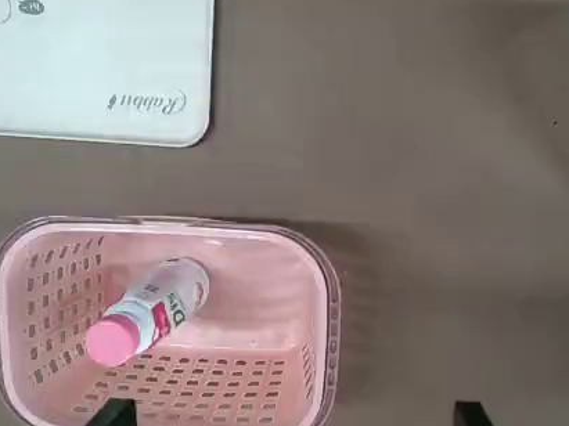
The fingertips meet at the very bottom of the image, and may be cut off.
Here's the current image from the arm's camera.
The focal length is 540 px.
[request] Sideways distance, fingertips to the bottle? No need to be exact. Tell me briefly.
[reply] About 15 centimetres left.
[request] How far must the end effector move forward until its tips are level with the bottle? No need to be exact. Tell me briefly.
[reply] Around 29 centimetres to go.
